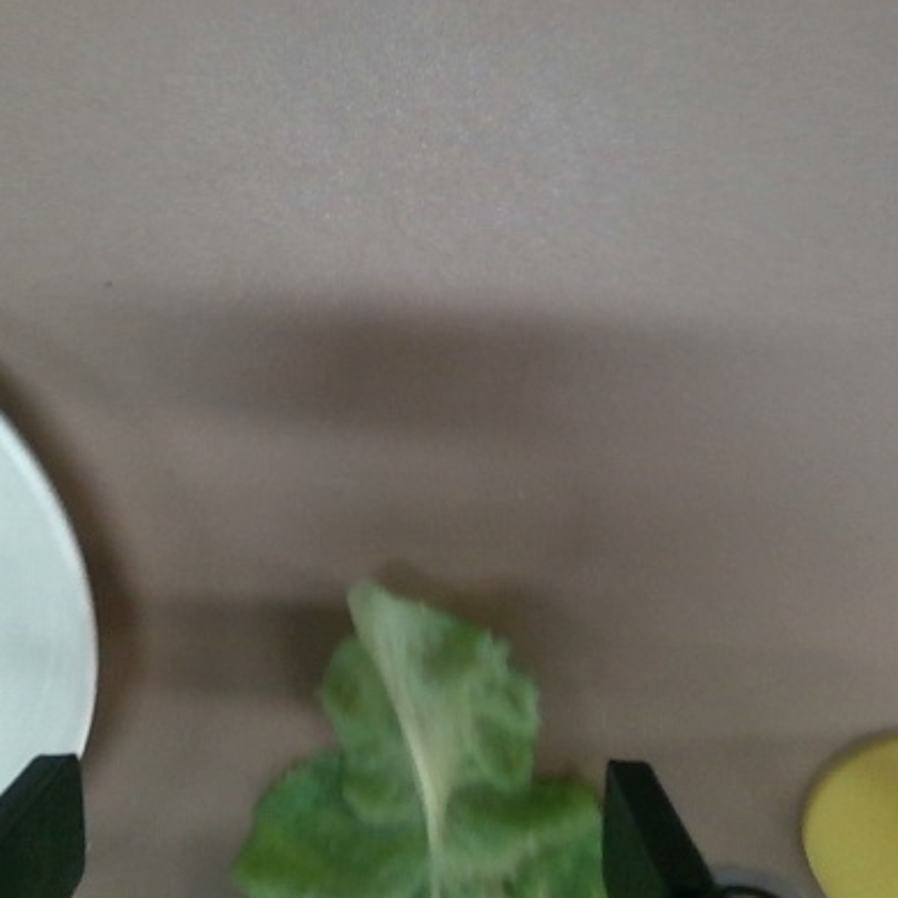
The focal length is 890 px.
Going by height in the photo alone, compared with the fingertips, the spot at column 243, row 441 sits higher.
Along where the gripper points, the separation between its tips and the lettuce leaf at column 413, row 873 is 87 millimeters.
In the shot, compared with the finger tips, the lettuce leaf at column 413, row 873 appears lower.
